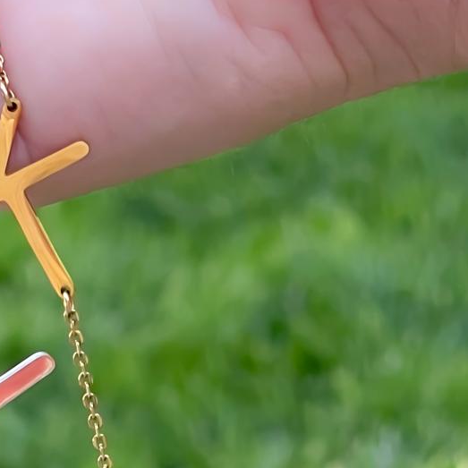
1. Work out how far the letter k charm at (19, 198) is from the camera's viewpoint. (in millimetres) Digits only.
253
